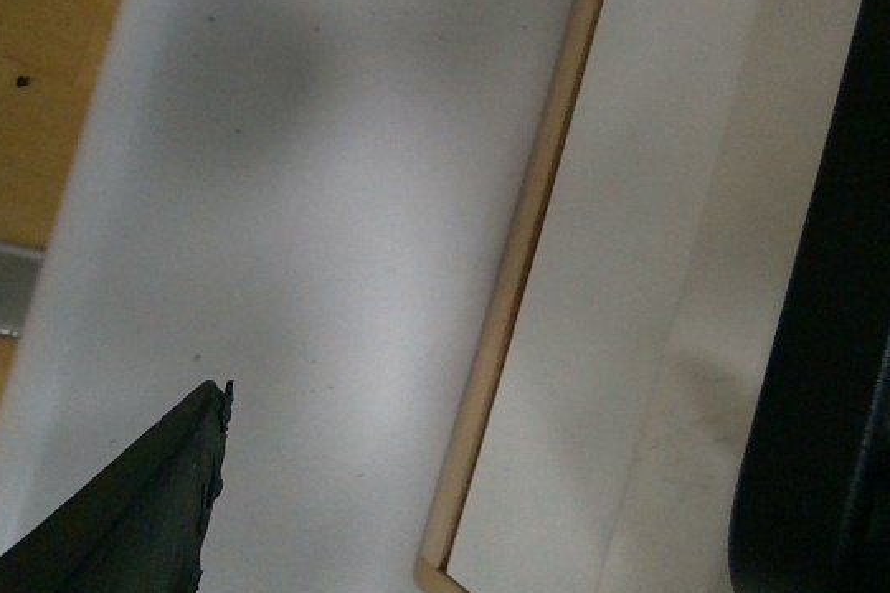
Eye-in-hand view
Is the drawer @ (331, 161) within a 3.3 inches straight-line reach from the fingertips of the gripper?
no
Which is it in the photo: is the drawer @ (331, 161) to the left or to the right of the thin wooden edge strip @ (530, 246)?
left
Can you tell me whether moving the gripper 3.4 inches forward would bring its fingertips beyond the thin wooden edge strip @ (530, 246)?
no
